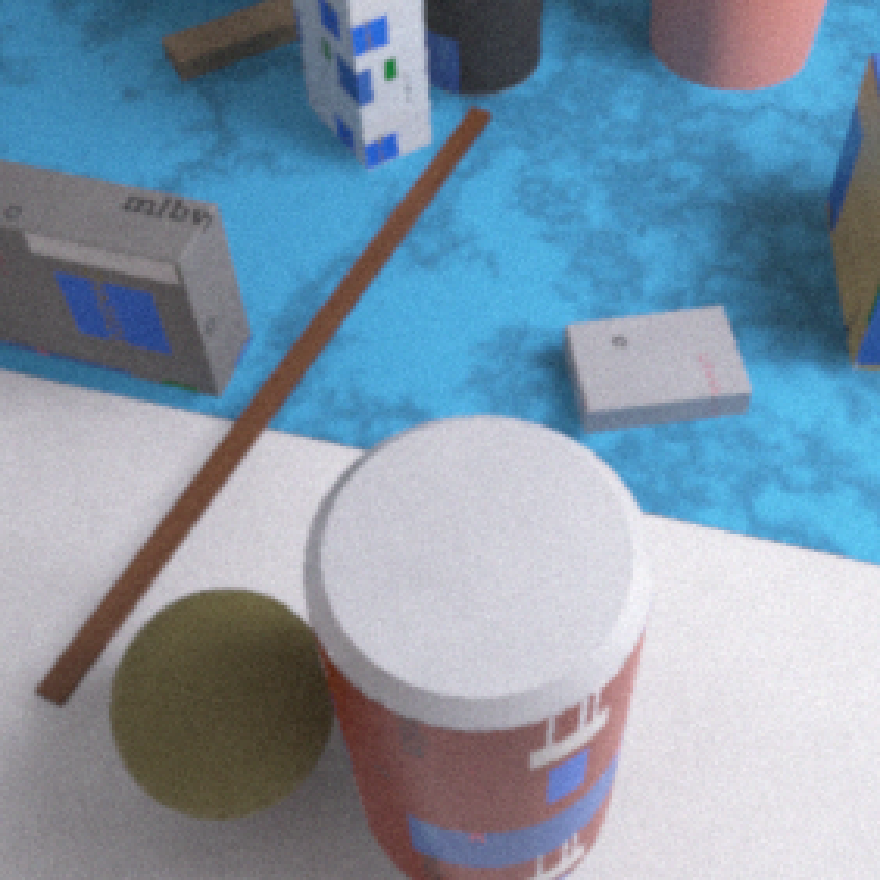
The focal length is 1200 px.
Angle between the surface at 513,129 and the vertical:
90 deg
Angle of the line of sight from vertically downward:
34 deg
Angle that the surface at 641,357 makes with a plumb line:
90 deg
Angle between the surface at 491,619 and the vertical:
90 deg
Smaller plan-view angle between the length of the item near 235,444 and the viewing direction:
31 deg
